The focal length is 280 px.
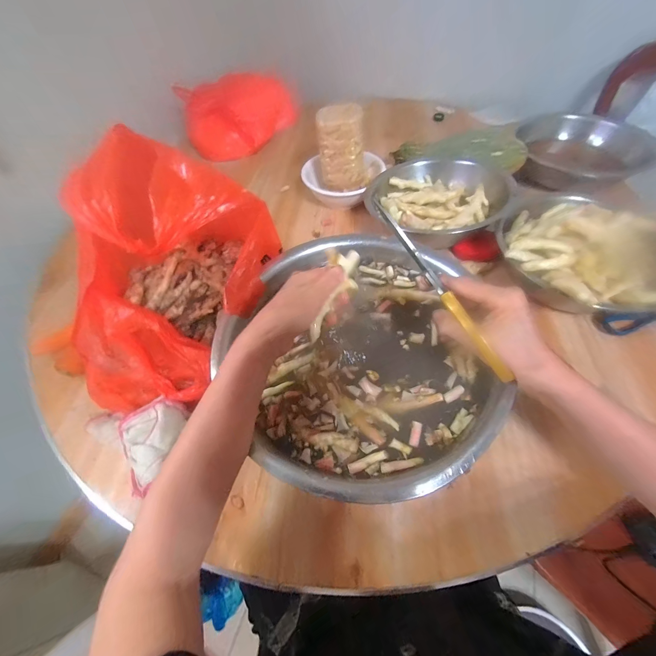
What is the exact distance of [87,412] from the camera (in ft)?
1.452

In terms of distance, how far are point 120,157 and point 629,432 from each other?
1.898 ft

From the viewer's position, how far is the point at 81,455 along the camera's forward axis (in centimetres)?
41.2

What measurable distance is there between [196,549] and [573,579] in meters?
0.677

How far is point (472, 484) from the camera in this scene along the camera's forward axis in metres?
0.355

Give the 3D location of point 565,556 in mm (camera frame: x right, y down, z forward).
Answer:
(444, 427, 523)

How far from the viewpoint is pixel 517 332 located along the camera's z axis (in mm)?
264

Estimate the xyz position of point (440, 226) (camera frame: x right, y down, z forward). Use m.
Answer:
(0.228, -0.206, 0.567)

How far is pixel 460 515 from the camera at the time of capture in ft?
1.122

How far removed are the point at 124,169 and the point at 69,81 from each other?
829 millimetres

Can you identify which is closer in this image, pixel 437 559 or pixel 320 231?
pixel 437 559

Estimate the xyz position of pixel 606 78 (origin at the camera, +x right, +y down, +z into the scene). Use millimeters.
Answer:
(720, -645, 723)

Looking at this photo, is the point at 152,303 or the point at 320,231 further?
the point at 320,231

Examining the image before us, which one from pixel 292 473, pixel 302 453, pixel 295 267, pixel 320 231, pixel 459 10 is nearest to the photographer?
pixel 292 473

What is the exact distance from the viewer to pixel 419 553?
1.063 ft

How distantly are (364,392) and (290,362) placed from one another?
0.104 m

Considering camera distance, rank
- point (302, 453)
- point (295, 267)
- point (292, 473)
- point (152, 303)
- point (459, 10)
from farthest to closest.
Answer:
point (459, 10)
point (152, 303)
point (295, 267)
point (302, 453)
point (292, 473)

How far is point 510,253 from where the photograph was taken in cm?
45.0

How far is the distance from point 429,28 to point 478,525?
1.404 m

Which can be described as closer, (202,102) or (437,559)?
(437,559)

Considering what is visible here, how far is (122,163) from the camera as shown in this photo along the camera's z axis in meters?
0.296

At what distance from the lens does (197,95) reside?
28.83 inches

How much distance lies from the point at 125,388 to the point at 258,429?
0.227 meters
